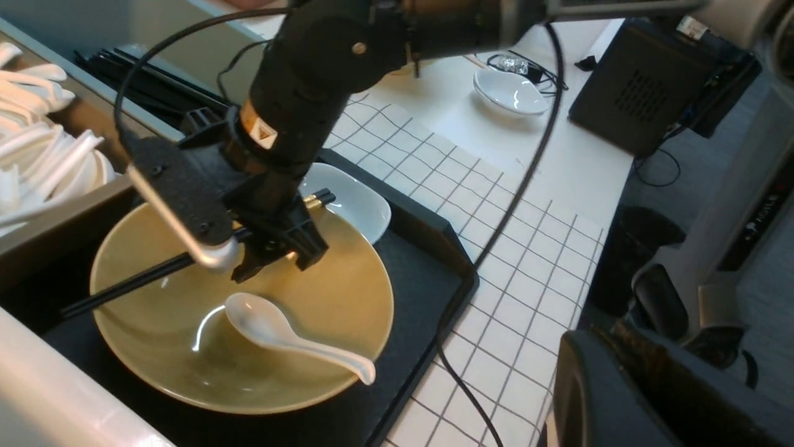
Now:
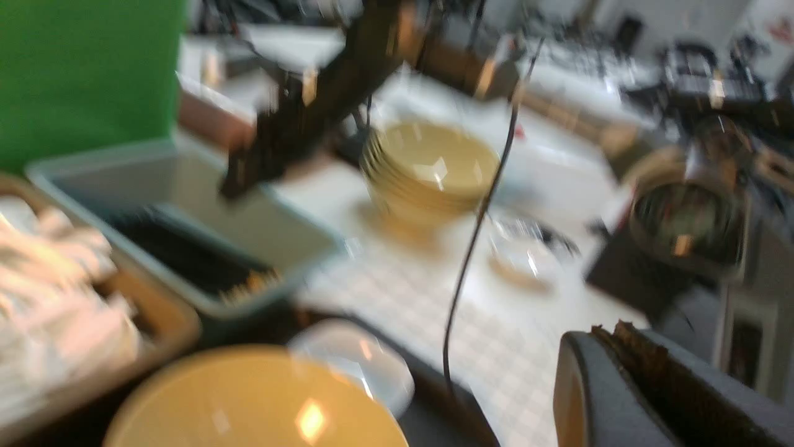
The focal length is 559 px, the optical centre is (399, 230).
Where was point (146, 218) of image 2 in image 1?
[112, 58]
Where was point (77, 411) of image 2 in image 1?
[53, 230]
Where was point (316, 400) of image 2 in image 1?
hidden
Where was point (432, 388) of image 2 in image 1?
[408, 214]
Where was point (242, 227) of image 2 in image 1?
[209, 64]
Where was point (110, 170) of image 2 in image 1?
[62, 3]
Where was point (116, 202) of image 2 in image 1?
[74, 38]
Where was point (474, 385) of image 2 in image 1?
[451, 214]
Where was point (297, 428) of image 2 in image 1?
hidden
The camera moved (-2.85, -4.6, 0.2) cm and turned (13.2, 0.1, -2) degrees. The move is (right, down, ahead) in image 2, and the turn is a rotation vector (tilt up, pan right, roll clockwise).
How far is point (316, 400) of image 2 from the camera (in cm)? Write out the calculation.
In image 1: hidden, so can't triangulate
Depth by eye ≈ 50.7 cm
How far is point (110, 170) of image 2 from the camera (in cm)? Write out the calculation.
In image 1: (62, 3)
Lens distortion: small
With the camera's turn undone = (62, 3) rotated by (-13.2, -0.1, 2) degrees = (88, 132)
Parallax in y = 132 − 170 = -38 px
Pixels from centre = 132 − 230 = -98 px
Depth = (focal length × move down − pixels from centre × move ahead) / parallax = (559 × (-4.6) − (-98) × 0.2) / (-38) = (-2571.4 − (-19.6)) / (-38) = -2551.8 / (-38) = 67.2 cm
